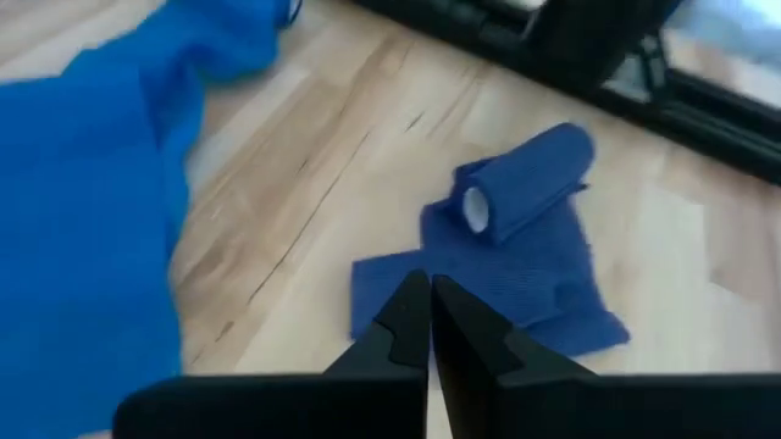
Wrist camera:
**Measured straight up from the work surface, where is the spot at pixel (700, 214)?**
around 0.0 cm

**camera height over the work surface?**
around 18.4 cm

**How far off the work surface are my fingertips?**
around 8.4 cm

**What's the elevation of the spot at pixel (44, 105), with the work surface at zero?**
around 1.6 cm

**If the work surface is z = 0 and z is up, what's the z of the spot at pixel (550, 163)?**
around 2.8 cm

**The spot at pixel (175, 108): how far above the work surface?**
around 1.5 cm

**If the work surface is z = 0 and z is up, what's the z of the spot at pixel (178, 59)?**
around 2.6 cm

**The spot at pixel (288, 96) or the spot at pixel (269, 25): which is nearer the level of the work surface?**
the spot at pixel (288, 96)

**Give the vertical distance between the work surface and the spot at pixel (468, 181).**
around 2.5 cm

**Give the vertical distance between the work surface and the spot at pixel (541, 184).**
around 2.4 cm

